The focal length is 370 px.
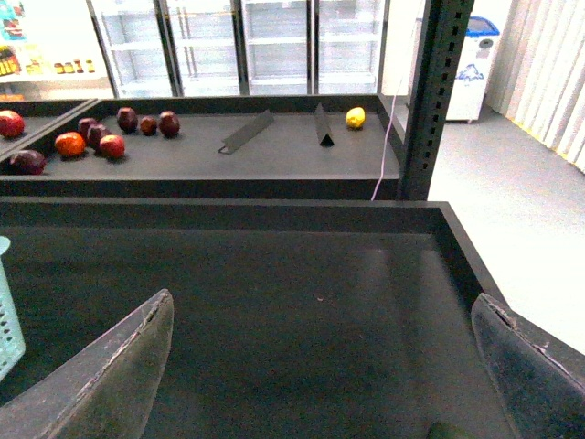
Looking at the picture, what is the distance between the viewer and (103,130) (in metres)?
1.207

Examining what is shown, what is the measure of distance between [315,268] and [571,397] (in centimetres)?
64.7

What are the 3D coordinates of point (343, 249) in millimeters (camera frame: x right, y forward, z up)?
(105, 763, -53)

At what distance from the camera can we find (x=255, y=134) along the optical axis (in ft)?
4.292

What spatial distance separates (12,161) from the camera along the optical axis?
1.043 m

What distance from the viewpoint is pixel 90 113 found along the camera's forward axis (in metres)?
1.429

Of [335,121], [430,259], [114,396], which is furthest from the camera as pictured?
[335,121]

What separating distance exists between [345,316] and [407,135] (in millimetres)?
400

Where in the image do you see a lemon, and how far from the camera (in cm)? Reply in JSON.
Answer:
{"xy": [355, 117], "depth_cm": 131.2}

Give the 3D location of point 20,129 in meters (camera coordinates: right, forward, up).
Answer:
(-1.046, 1.385, 0.363)

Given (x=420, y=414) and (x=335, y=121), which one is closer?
(x=420, y=414)

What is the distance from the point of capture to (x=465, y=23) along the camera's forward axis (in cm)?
58.9

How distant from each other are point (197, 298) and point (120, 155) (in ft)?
2.421

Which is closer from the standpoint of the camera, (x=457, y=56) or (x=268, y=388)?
(x=268, y=388)

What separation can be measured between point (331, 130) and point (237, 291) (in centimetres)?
84.1

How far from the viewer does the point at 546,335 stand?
3.15 inches

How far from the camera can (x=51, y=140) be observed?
121.5 cm

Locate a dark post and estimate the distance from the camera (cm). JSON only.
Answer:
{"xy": [433, 91], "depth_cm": 65.6}

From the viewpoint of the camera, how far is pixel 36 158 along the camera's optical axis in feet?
3.481
